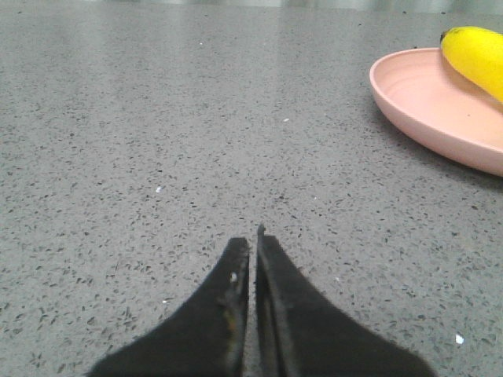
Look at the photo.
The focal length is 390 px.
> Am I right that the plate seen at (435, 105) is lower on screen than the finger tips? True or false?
false
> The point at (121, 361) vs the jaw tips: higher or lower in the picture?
lower
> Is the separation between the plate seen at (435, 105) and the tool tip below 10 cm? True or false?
false
